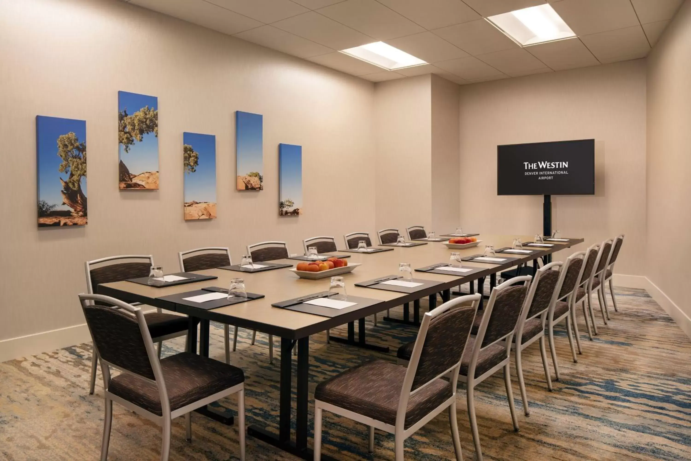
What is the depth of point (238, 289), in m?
2.58
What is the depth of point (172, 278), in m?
3.17
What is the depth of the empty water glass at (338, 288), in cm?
257.6
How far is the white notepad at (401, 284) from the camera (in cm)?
297.1
